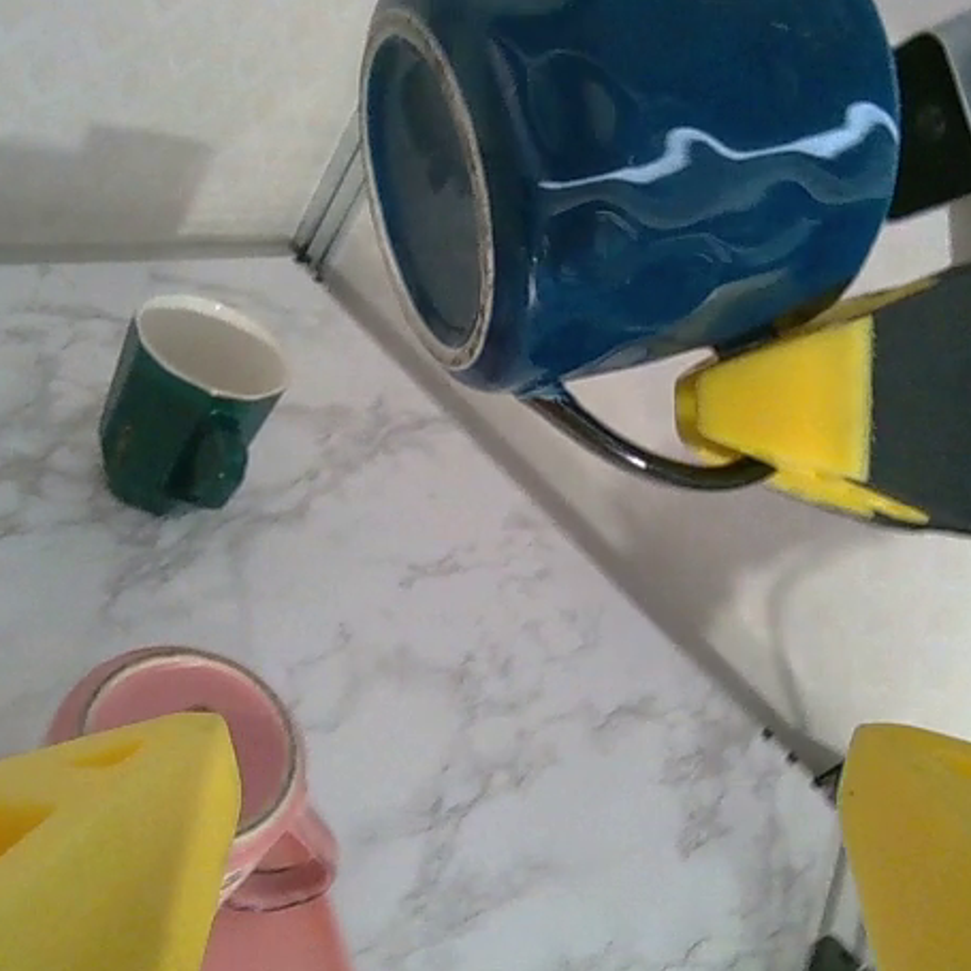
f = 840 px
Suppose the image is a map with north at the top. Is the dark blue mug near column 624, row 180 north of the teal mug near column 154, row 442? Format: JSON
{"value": "yes"}
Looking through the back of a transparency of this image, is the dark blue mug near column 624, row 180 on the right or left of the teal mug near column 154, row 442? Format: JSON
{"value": "left"}
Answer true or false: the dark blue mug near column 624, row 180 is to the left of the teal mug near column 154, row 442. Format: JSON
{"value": "false"}
